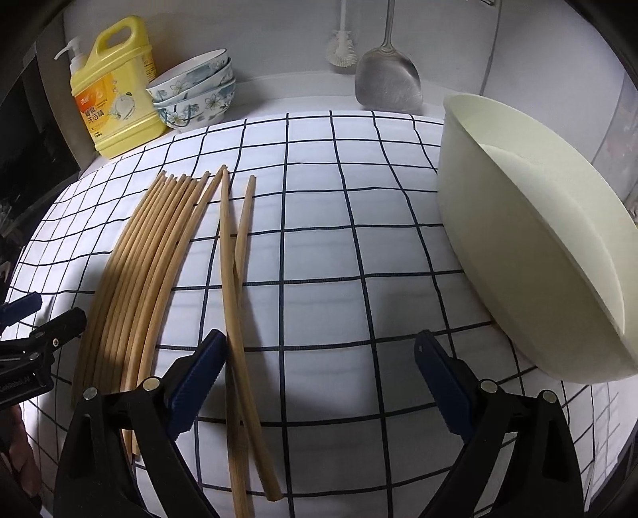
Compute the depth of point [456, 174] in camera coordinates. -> 119 mm
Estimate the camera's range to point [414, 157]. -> 213 mm
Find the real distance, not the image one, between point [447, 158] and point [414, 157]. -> 95 mm
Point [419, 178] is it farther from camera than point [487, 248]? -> Yes
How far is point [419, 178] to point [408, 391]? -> 173 mm
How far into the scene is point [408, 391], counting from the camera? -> 108 mm
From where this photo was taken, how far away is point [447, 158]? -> 129 mm
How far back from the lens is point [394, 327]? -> 126 mm
